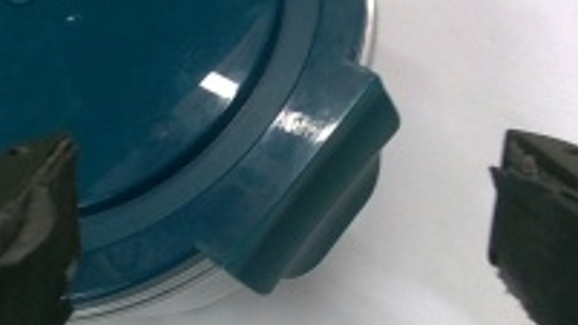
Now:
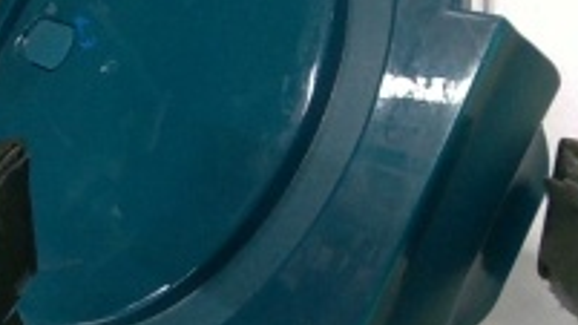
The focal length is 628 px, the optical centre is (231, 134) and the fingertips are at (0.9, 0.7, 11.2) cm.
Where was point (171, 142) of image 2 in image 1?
[116, 90]
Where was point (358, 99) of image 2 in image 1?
[269, 103]
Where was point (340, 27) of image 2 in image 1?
[270, 48]
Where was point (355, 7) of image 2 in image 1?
[283, 38]
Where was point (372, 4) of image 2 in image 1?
[297, 40]
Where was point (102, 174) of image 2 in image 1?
[53, 103]
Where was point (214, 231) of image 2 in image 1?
[140, 162]
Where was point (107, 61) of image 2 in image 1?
[73, 14]
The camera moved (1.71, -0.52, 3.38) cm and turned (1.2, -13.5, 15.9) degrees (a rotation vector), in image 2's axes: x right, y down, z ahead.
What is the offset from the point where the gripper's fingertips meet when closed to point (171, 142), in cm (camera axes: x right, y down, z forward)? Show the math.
Match in image 1: (116, 90)
Lens distortion: small
Without the rotation = (116, 90) rotated by (-1.2, 13.5, -15.9) degrees = (258, 116)
Disparity in x = 258 − 171 = 87 px
Pixels from centre = 258 − 231 = 27 px
Depth = (focal length × move right − pixels from centre × move ahead) ÷ disparity = (628 × 1.71 − 27 × 3.38) ÷ 87 = (1073.88 − 91.26) ÷ 87 = 982.62 ÷ 87 = 11.3 cm
Right of the camera = (x − centre x) × depth ÷ focal length = (171 − 231) × 11.3 ÷ 628 = -1.1 cm
Down from the camera = (y − centre y) × depth ÷ focal length = (142 − 134) × 11.3 ÷ 628 = 0.1 cm
Offset = (right, down, depth) − fingertips = (-1.1, 0.1, 11.3) − (0.9, 0.7, 11.2) = (-2.0, -0.6, 0.1) cm
Between the fingers? yes
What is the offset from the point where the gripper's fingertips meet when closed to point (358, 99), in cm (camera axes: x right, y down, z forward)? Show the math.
Match in image 1: (269, 103)
Lens distortion: small
Without the rotation = (269, 103) rotated by (-1.2, 13.5, -15.9) degrees = (412, 84)
Disparity in x = 412 − 358 = 54 px
Pixels from centre = 412 − 231 = 181 px
Depth = (focal length × move right − pixels from centre × move ahead) ÷ disparity = (628 × 1.71 − 181 × 3.38) ÷ 54 = (1073.88 − 611.78) ÷ 54 = 462.1 ÷ 54 = 8.6 cm
Right of the camera = (x − centre x) × depth ÷ focal length = (358 − 231) × 8.6 ÷ 628 = 1.7 cm
Down from the camera = (y − centre y) × depth ÷ focal length = (99 − 134) × 8.6 ÷ 628 = -0.5 cm
Offset = (right, down, depth) − fingertips = (1.7, -0.5, 8.6) − (0.9, 0.7, 11.2) = (0.8, -1.2, -2.6) cm
Between the fingers? no
